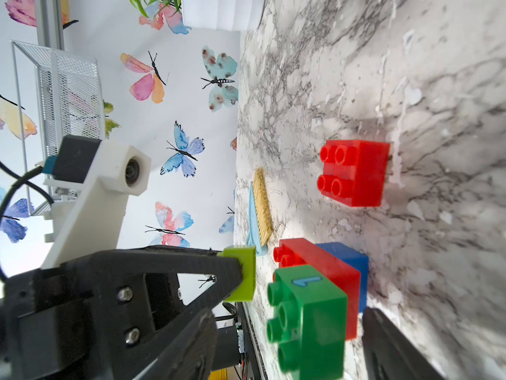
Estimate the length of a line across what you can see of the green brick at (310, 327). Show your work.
True size: about 3.3 cm
Opposite edges: (267, 327), (345, 328)
Apparent size = sqrt((345 - 267)^2 + (328 - 327)^2) = 78 px
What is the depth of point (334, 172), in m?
0.13
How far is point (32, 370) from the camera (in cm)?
9.4
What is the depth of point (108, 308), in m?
0.10
